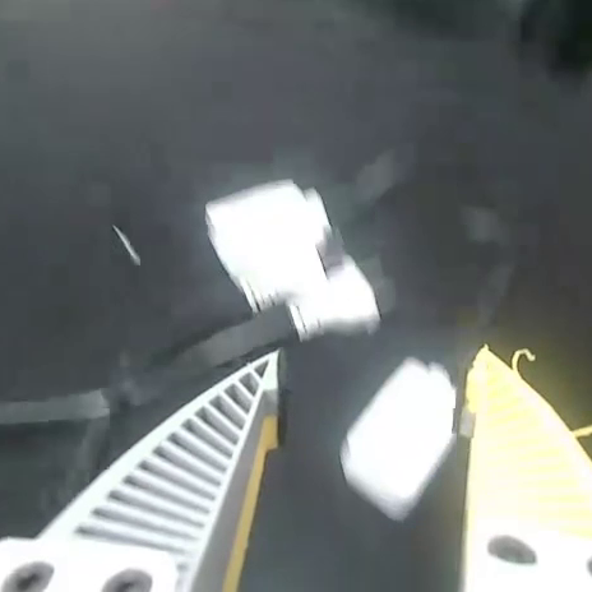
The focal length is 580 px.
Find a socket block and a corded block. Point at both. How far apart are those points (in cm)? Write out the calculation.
Socket block: pixel (271, 239), depth ~ 29.4 cm
Corded block: pixel (399, 434), depth ~ 24.3 cm
Gap across the image ~ 10.4 cm
Depth gap = 29.4 - 24.3 = 5.1 cm
Distance = sqrt(gap across the image**2 + depth gap**2) = sqrt(10.4**2 + 5.1**2) = 11.6 cm
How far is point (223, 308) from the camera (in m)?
0.27
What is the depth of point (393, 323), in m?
0.28
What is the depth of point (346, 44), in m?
0.45
